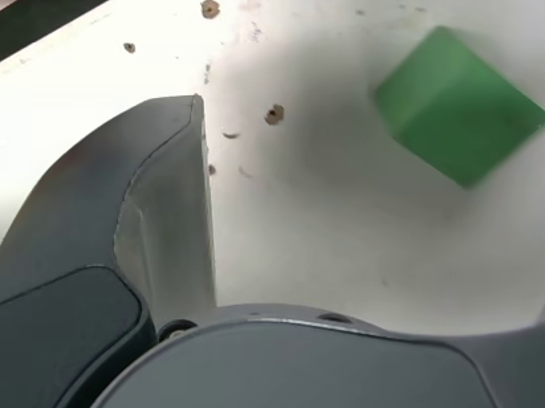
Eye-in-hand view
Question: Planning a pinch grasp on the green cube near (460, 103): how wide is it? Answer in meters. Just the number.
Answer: 0.055

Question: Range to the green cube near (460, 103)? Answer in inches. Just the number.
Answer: 7.2

